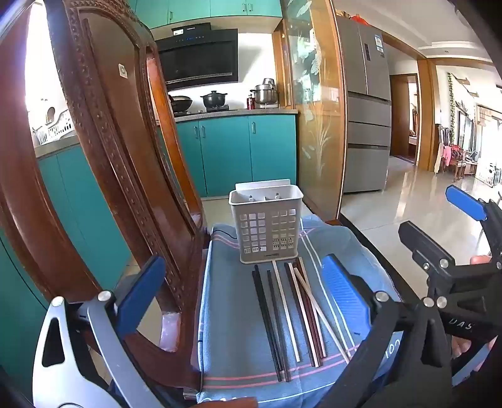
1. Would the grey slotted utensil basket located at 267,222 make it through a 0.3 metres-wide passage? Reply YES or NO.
YES
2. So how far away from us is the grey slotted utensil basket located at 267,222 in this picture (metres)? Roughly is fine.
roughly 0.38 metres
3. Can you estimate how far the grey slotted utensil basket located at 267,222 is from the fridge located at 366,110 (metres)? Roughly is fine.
roughly 1.70 metres
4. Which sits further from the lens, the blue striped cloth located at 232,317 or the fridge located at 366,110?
the fridge
